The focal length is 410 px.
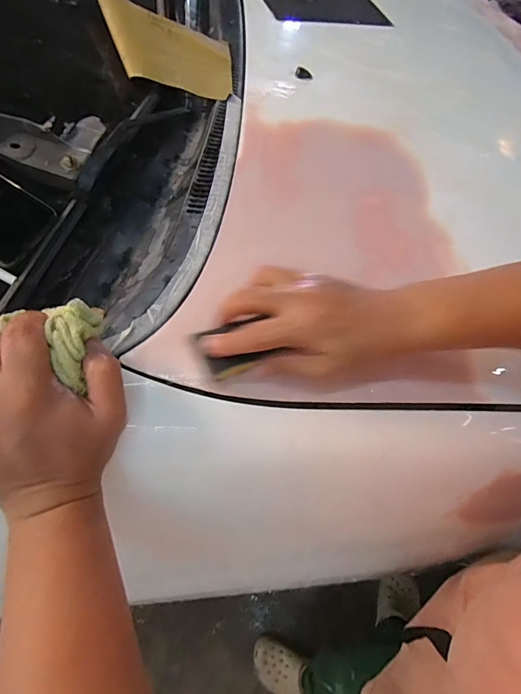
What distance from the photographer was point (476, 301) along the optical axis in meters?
0.331

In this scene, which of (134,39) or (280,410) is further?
(134,39)

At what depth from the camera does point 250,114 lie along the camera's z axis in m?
0.514

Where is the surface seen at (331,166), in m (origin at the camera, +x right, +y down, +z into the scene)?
(0.086, -0.219, 0.488)

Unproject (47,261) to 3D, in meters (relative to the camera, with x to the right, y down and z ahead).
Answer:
(-0.192, -0.077, 0.370)

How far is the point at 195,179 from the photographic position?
0.451 m

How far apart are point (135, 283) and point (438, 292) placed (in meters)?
0.274

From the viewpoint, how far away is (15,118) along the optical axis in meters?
0.390

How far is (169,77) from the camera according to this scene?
1.687 ft

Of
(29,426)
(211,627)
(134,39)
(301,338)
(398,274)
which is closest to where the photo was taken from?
(29,426)

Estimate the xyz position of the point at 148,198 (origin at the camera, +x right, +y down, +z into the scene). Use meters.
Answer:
(-0.127, -0.169, 0.461)

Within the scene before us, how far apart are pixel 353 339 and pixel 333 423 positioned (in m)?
0.094

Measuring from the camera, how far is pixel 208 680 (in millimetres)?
1142

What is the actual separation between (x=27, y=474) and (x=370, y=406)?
0.275 meters

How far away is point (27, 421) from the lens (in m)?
0.245

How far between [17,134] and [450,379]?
1.580ft

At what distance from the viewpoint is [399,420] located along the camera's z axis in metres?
0.385

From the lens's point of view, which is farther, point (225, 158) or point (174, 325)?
point (225, 158)

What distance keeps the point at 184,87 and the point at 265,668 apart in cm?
137.5

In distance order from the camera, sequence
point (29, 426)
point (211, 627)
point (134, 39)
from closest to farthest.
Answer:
1. point (29, 426)
2. point (134, 39)
3. point (211, 627)

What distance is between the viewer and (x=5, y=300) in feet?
1.129

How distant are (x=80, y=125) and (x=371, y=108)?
396mm

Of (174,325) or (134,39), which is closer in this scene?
(174,325)
